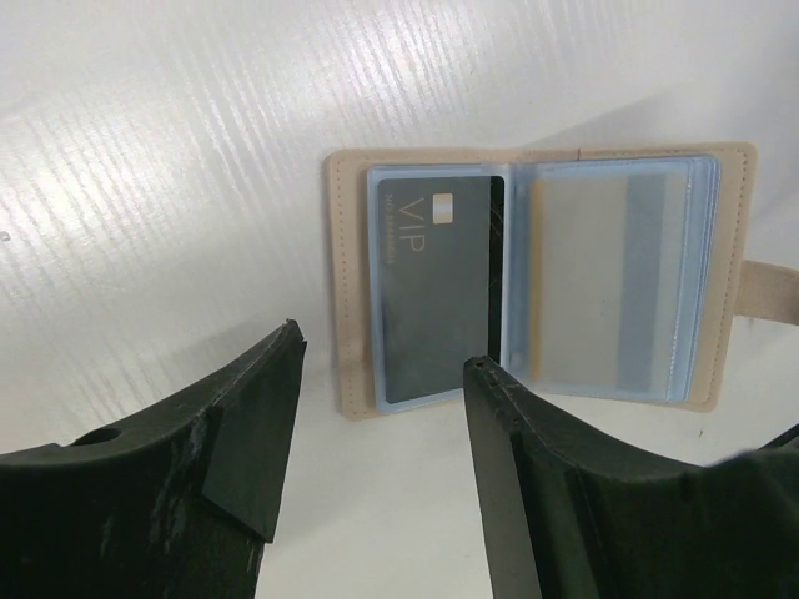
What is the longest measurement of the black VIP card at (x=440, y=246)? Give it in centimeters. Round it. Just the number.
8
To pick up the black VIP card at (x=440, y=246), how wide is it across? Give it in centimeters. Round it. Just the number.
5
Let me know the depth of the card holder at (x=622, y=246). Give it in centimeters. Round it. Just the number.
18
